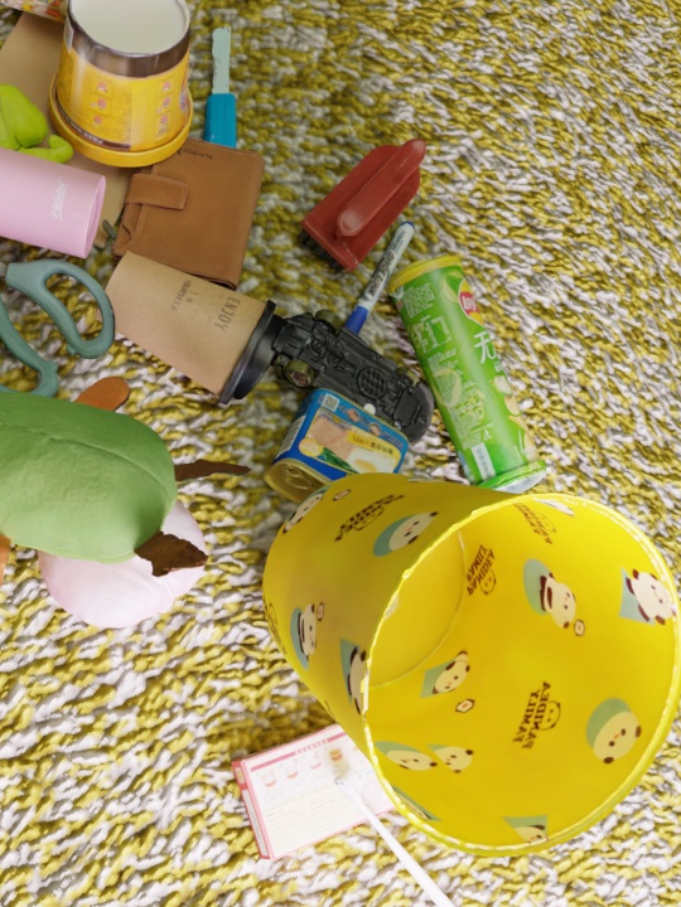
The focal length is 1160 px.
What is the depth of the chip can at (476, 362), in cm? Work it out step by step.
Edge pixels: (419, 262), (514, 492)
Physical size across the view ≈ 22.3 cm
Size in pixels = sqrt((514 - 419)^2 + (492 - 262)^2) = 249 px
Depth = focal length * physical size / size in pixels = 1160 * 22.3 / 249 = 103.9 cm
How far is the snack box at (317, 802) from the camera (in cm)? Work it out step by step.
Edge pixels: (248, 813), (370, 766)
Physical size across the view ≈ 10.2 cm
Size in pixels = sqrt((370 - 248)^2 + (813 - 766)^2) = 131 px
Depth = focal length * physical size / size in pixels = 1160 * 10.2 / 131 = 90.3 cm
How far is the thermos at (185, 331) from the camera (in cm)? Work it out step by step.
Edge pixels: (106, 284), (244, 352)
Physical size across the view ≈ 12.3 cm
Size in pixels = sqrt((244 - 106)^2 + (352 - 284)^2) = 154 px
Depth = focal length * physical size / size in pixels = 1160 * 12.3 / 154 = 92.6 cm
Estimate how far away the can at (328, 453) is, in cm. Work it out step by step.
Edge pixels: (296, 415), (401, 471)
Physical size across the view ≈ 9.9 cm
Size in pixels = sqrt((401 - 296)^2 + (471 - 415)^2) = 119 px
Depth = focal length * physical size / size in pixels = 1160 * 9.9 / 119 = 96.5 cm
